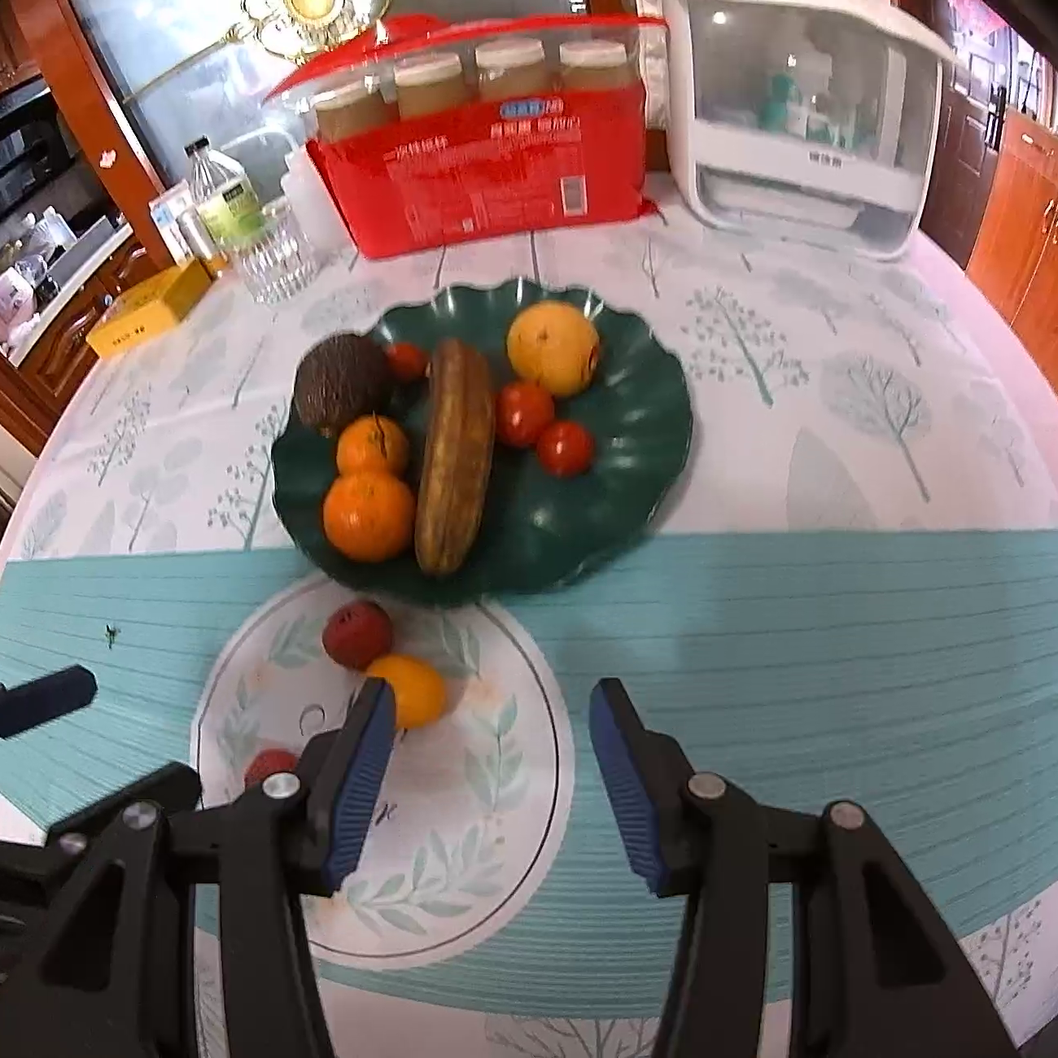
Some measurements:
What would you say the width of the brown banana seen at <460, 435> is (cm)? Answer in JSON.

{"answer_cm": 3.1}

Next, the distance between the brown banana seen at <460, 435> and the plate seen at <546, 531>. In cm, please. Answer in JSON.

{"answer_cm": 6.2}

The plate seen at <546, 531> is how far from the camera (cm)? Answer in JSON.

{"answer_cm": 24.1}

